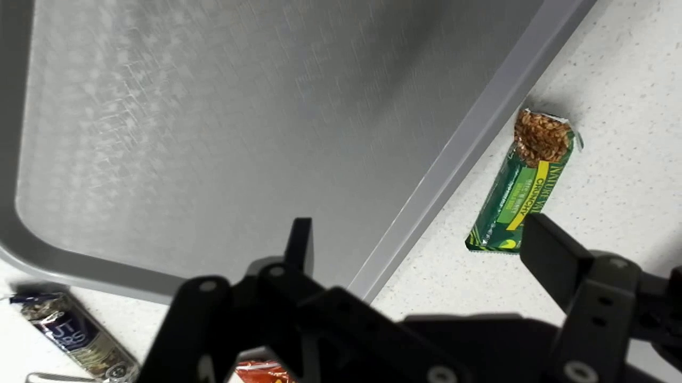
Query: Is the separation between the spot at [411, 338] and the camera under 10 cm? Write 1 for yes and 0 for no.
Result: 1
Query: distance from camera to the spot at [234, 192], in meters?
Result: I'd say 0.292 m.
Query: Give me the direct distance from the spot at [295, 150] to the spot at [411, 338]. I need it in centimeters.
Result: Estimated: 21.4 cm.
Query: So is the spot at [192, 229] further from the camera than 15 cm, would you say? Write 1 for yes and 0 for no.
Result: 1
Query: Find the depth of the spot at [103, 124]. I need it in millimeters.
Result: Its depth is about 252 mm.
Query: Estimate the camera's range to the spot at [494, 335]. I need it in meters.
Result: The camera is 0.089 m from the spot at [494, 335].
